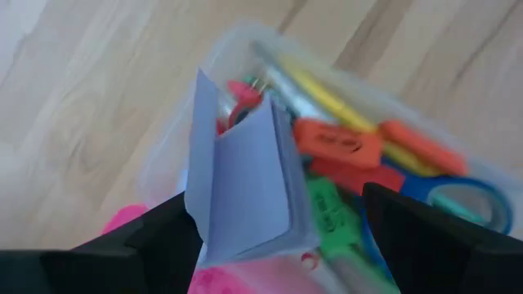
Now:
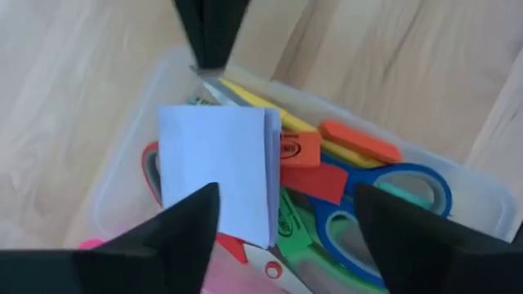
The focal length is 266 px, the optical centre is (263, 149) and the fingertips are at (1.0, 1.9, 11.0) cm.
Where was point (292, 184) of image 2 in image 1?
[345, 181]
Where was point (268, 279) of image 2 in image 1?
[303, 269]
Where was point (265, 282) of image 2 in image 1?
[301, 271]
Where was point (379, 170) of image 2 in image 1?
[438, 180]
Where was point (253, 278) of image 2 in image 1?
[288, 267]
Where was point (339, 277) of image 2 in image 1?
[374, 278]
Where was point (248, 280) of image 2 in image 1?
[283, 268]
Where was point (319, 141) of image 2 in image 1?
[379, 141]
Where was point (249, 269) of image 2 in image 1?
[285, 257]
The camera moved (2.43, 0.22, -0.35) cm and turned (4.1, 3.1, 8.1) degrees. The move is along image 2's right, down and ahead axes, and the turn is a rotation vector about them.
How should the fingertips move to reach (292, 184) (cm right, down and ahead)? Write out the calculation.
Same point in image 1: (345, 181)
Lens distortion: small
Corrected for the turn = (345, 181) rotated by (-4.1, -3.1, -8.1) degrees = (335, 189)
Shift in x = 335 - 292 = 43 px
Pixels from centre = 335 - 263 = 72 px
Depth = (focal length × move right - pixels from centre × move ahead) / shift = (266 × 2.43 - 72 × (-0.35)) / 43 = (646.38 - (-25.2)) / 43 = 671.58 / 43 = 15.6 cm
Right of the camera = (x - centre x) × depth / focal length = (292 - 263) × 15.6 / 266 = 1.7 cm
Down from the camera = (y - centre y) × depth / focal length = (184 - 149) × 15.6 / 266 = 2.1 cm
From the fingertips = (right, down, depth) - fingertips = (1.7, 2.1, 15.6) - (1.0, 1.9, 11.0) = (0.7, 0.2, 4.6) cm
Between the fingers? no
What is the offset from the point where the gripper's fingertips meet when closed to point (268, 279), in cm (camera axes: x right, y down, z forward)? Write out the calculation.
Same point in image 1: (303, 269)
Lens distortion: small
Corrected for the turn = (303, 269) rotated by (-4.1, -3.1, -8.1) degrees = (308, 285)
Shift in x = 308 - 268 = 40 px
Pixels from centre = 308 - 263 = 45 px
Depth = (focal length × move right - pixels from centre × move ahead) / shift = (266 × 2.43 - 45 × (-0.35)) / 40 = (646.38 - (-15.75)) / 40 = 662.13 / 40 = 16.6 cm
Right of the camera = (x - centre x) × depth / focal length = (268 - 263) × 16.6 / 266 = 0.3 cm
Down from the camera = (y - centre y) × depth / focal length = (279 - 149) × 16.6 / 266 = 8.1 cm
From the fingertips = (right, down, depth) - fingertips = (0.3, 8.1, 16.6) - (1.0, 1.9, 11.0) = (-0.7, 6.2, 5.6) cm
Between the fingers? no
